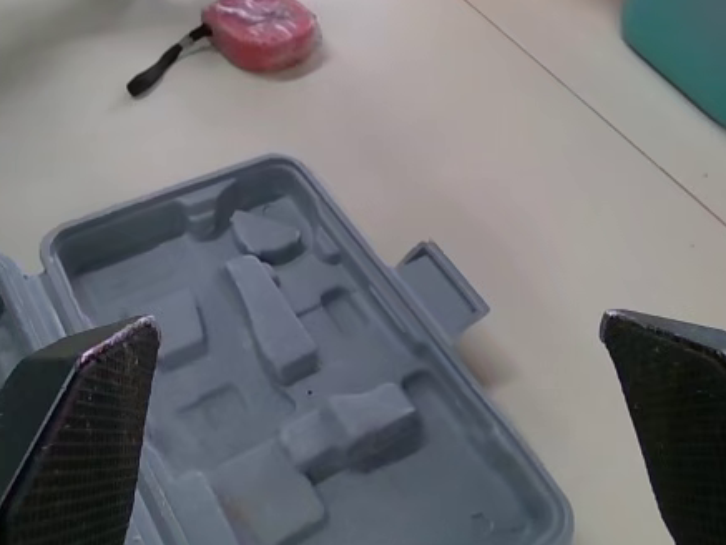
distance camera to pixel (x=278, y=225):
0.282 m
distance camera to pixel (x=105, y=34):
0.358 m
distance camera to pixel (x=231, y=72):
0.356 m
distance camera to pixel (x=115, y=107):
0.325 m
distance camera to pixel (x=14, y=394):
0.067 m
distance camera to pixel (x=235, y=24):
0.355 m
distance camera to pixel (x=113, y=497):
0.077 m
